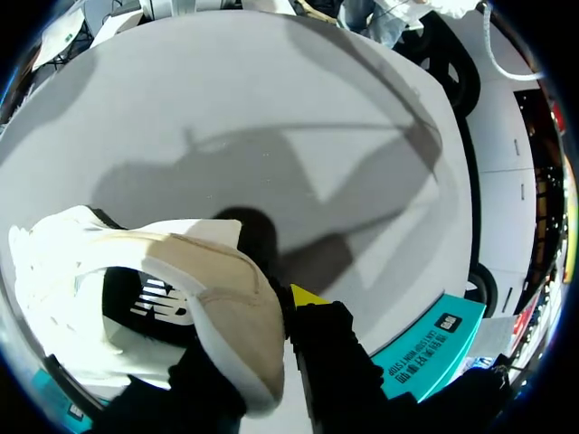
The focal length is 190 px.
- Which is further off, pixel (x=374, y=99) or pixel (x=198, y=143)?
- Pixel (x=374, y=99).
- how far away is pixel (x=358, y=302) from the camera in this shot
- 0.227m.
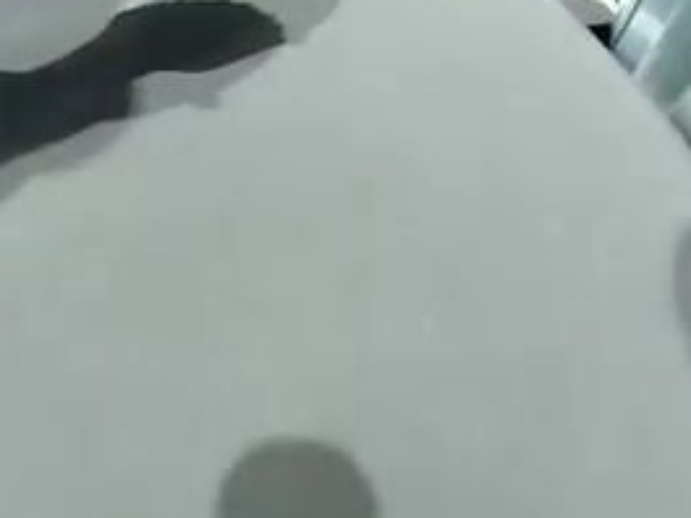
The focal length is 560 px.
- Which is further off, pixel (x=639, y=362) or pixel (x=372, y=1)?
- Pixel (x=372, y=1).
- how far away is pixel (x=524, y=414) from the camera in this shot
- 0.267m.
